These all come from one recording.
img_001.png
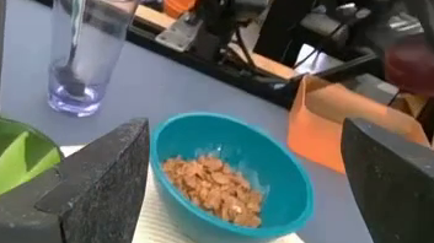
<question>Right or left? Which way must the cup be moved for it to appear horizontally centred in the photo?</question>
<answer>right</answer>
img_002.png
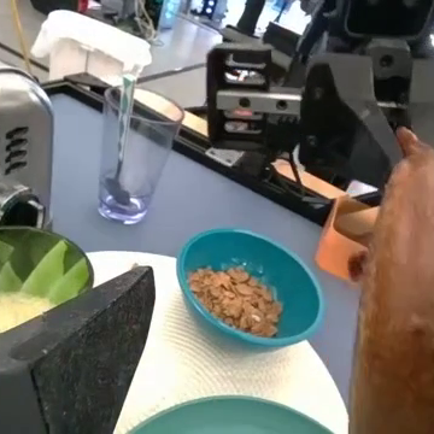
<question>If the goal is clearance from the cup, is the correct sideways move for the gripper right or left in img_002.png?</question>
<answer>right</answer>
